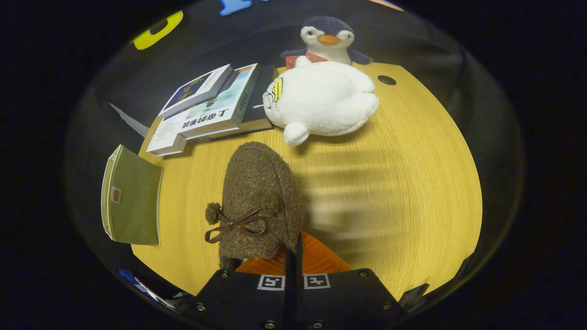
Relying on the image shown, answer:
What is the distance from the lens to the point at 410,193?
200mm

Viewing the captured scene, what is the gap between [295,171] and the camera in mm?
263

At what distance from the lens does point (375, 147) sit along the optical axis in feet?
0.823

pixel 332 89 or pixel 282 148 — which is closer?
pixel 332 89

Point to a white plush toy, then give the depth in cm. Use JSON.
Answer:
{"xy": [326, 102], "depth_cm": 19.1}

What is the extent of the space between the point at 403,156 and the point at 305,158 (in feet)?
0.588

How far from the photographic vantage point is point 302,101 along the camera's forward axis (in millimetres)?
199

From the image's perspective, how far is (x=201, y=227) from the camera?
0.250 m

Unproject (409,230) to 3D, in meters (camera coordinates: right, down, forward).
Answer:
(0.182, 0.115, 0.173)

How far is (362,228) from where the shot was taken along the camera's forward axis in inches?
7.74

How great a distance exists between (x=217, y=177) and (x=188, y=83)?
40.8cm

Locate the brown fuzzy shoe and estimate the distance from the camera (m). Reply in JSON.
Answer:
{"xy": [259, 195], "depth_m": 0.115}

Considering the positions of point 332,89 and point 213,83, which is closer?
point 332,89

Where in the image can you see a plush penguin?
(329,38)

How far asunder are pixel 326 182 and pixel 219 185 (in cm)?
20.5

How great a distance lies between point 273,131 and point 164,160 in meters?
0.380

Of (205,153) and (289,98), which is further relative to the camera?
(205,153)

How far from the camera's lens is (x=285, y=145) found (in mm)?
291

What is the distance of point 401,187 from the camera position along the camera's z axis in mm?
209

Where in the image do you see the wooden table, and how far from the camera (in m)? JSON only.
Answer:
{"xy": [414, 185], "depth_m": 0.204}

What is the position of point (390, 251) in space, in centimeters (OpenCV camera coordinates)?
(14.8, 14.8, 16.6)
